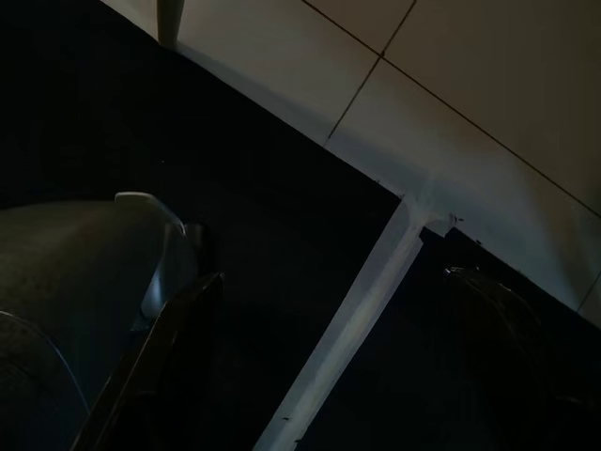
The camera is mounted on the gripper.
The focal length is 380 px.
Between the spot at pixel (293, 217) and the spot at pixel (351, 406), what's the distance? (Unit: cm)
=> ~33 cm
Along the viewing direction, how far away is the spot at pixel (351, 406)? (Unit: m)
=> ~0.64 m
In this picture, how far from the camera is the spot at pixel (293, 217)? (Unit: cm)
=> ~62 cm
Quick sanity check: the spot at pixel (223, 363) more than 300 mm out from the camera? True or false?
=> True
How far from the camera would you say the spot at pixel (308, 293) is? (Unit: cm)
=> ~62 cm
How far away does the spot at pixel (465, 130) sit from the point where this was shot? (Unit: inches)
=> ~26 in
